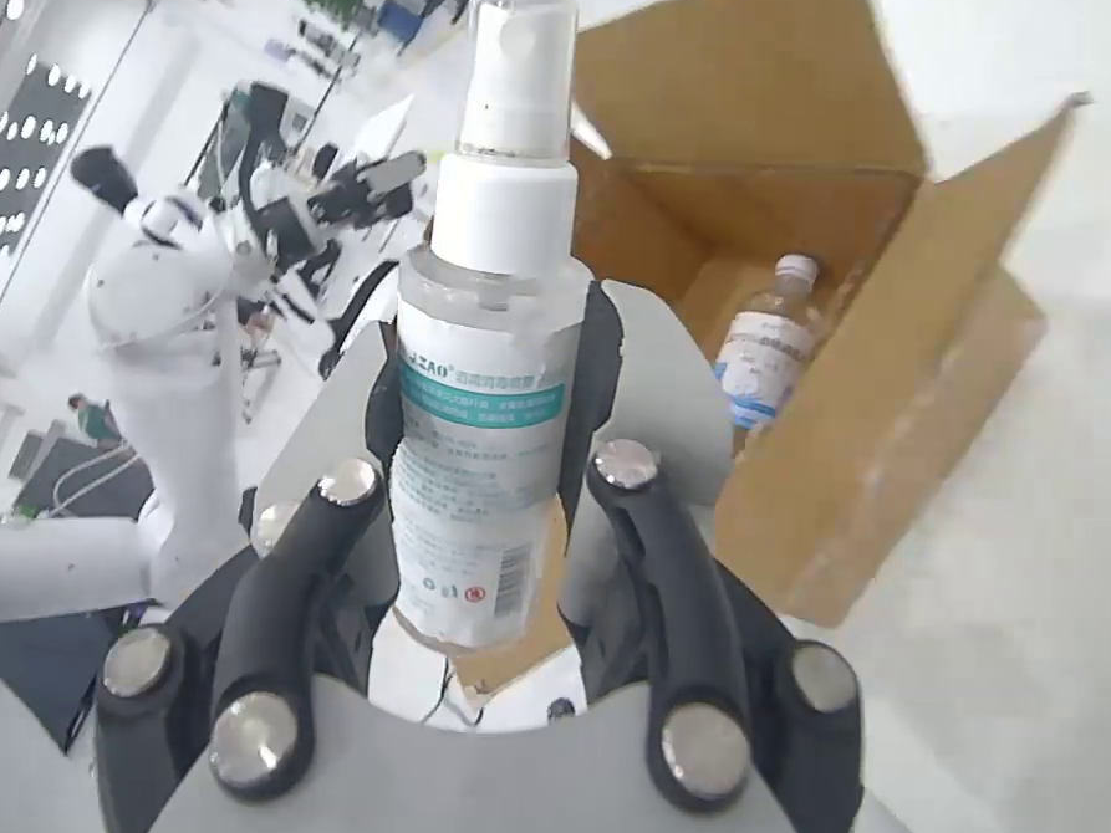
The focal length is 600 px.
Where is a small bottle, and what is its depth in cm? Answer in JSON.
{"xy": [768, 347], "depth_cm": 41.8}
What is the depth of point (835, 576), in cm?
34.5
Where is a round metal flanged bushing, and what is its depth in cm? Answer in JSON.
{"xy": [137, 662], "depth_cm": 6.9}
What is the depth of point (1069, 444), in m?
0.31
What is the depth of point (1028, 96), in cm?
40.1
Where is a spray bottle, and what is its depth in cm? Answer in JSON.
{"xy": [497, 292], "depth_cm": 10.8}
